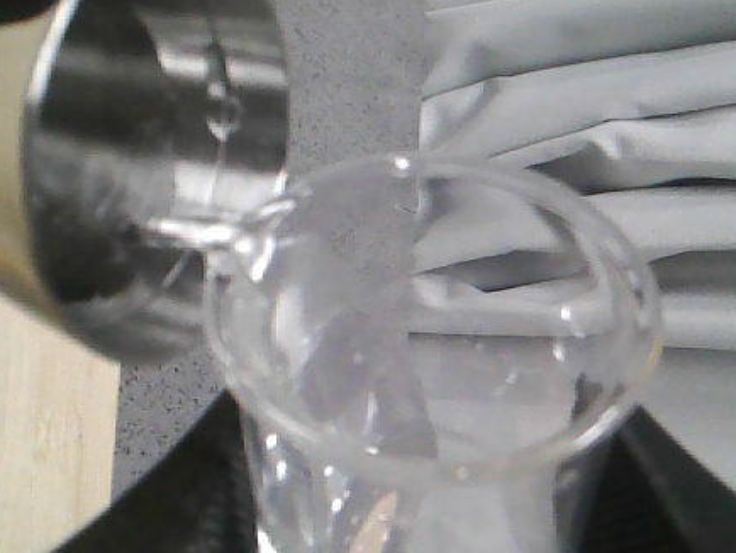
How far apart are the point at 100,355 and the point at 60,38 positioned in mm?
38

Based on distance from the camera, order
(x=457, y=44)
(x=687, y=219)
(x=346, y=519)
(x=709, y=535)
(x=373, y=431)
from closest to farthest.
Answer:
1. (x=709, y=535)
2. (x=346, y=519)
3. (x=373, y=431)
4. (x=687, y=219)
5. (x=457, y=44)

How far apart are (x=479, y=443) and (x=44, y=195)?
8.0cm

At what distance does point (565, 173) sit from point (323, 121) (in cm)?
17.6

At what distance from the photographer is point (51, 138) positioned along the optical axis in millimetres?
96

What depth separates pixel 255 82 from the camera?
10.9 cm

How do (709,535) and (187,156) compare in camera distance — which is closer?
(709,535)

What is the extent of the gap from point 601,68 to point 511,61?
0.216 feet

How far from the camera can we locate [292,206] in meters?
0.104

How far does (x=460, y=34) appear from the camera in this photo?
0.579 metres

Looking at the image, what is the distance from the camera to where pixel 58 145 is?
9.7 centimetres

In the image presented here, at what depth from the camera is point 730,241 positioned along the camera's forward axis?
48.4 centimetres

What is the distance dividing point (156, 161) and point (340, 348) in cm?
4.0

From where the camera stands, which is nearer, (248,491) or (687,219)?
(248,491)

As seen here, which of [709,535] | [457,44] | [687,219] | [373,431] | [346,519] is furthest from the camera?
[457,44]

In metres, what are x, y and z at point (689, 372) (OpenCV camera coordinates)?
(0.207, 0.062, 0.529)

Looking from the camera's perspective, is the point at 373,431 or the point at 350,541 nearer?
the point at 350,541

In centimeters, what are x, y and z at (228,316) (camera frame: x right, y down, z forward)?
(-1.6, 0.5, 9.9)

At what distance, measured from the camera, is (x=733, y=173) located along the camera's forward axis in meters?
0.488

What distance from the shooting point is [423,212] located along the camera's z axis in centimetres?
10.9

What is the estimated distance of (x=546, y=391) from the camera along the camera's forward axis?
149 millimetres

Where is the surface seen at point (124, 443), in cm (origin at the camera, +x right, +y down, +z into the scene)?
(-9.1, 6.3, 32.9)
